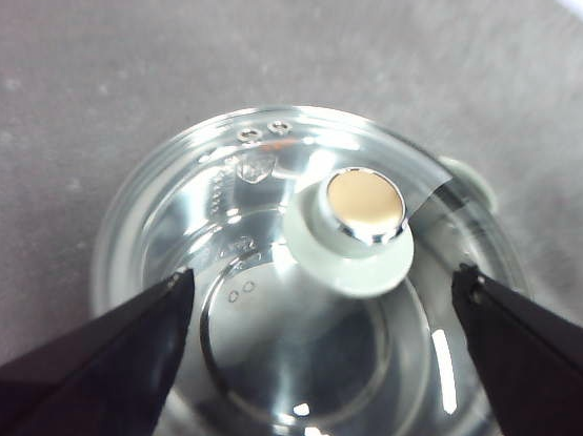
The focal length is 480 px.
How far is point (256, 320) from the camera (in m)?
0.360
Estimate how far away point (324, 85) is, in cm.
57.5
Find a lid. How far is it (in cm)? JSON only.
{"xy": [333, 341], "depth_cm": 36.0}
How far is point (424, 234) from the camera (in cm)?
34.9
